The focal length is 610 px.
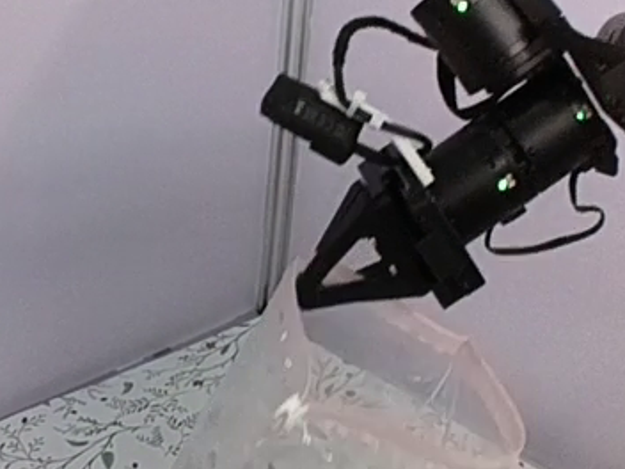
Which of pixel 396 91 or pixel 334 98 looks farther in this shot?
pixel 396 91

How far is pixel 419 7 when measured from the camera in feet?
1.011

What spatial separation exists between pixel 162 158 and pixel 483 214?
50.8cm

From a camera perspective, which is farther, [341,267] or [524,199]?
[341,267]

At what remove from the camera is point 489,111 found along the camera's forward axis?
32.8 cm

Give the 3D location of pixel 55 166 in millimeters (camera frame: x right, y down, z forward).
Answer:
(-276, -77, 613)

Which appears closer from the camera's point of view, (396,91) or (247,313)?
(396,91)

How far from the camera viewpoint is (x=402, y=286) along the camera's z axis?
13.10 inches

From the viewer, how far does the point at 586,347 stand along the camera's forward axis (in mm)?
681

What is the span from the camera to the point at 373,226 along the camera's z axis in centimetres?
32.1

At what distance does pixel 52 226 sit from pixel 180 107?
21.8 centimetres

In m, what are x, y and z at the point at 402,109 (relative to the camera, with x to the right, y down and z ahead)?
(0.120, -0.163, 0.780)

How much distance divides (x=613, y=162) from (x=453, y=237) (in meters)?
0.112

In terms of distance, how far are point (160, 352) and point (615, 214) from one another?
0.614 m

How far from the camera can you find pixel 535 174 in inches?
12.12

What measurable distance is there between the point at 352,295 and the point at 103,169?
0.428 m

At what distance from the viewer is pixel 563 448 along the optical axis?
720mm

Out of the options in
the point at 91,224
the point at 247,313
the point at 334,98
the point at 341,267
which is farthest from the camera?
the point at 247,313

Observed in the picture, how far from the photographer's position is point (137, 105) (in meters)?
0.675

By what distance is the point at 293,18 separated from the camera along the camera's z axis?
0.824m

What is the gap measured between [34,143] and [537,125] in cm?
49.4

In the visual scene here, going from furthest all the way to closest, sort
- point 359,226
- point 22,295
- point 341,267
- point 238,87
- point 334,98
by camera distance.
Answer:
point 238,87 > point 22,295 > point 341,267 > point 359,226 > point 334,98

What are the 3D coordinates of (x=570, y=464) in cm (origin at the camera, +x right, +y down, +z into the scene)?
(35.1, 29.3, 71.7)
